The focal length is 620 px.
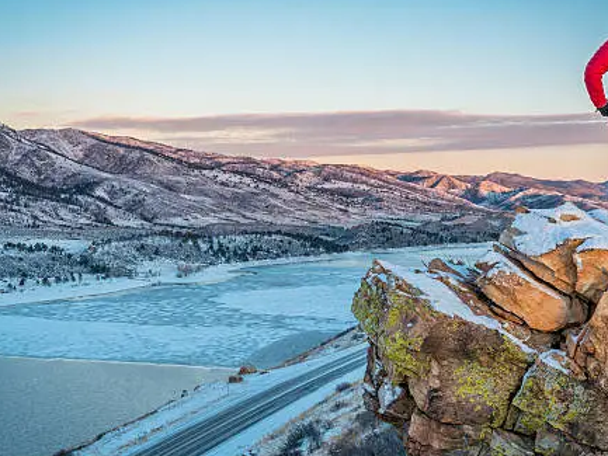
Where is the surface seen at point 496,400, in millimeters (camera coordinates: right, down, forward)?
(2370, 2132, 7531)

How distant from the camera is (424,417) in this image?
8027 mm

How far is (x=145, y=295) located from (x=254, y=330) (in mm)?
22584

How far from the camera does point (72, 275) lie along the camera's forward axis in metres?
73.3

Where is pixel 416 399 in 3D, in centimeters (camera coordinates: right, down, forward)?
(146, 223, 800)

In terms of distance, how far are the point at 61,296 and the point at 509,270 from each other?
6175 cm

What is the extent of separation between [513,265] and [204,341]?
3619 cm

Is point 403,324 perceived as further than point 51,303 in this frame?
No

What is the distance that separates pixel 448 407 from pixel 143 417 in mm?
22478

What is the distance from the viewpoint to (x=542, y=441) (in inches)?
280

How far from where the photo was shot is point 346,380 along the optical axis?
2853cm

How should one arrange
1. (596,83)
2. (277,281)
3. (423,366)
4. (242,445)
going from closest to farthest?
1. (596,83)
2. (423,366)
3. (242,445)
4. (277,281)

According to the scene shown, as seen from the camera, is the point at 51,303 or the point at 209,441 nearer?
the point at 209,441

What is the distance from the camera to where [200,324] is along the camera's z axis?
47181mm

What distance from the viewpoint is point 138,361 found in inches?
1490

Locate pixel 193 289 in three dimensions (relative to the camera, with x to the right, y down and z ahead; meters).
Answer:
(-11.70, 6.57, 66.93)

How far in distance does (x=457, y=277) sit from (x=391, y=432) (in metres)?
12.8

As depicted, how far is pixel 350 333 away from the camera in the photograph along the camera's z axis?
39.5 metres

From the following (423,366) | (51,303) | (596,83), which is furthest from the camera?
(51,303)

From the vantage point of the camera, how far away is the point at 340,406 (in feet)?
81.0

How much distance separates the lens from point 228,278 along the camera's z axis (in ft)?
251

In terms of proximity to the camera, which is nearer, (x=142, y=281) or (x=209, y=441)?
(x=209, y=441)

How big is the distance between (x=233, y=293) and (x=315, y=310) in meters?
13.6
